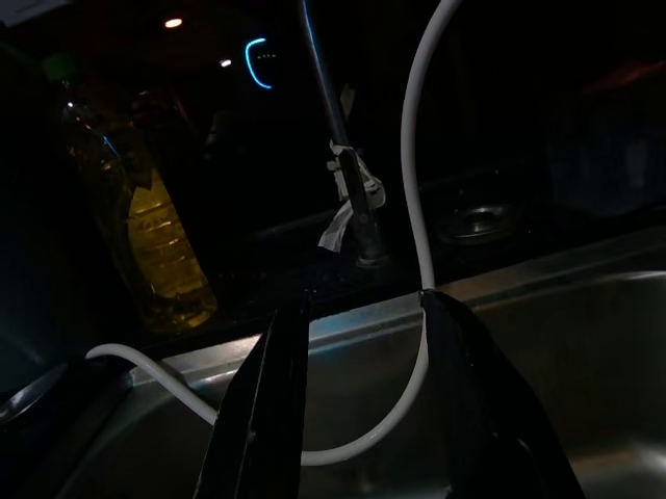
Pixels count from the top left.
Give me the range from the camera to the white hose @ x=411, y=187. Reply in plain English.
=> Around 328 millimetres.
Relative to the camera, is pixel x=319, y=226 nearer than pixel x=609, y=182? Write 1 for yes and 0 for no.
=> 0
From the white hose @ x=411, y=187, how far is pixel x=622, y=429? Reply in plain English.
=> 284 millimetres or so.
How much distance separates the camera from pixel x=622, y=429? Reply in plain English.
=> 364 millimetres from the camera.
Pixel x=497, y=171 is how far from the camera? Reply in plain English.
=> Pixel x=497, y=171 sits about 440 millimetres away.
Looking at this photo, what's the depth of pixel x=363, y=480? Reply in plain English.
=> Maybe 390 millimetres.
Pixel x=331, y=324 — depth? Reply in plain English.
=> The depth is 374 millimetres.
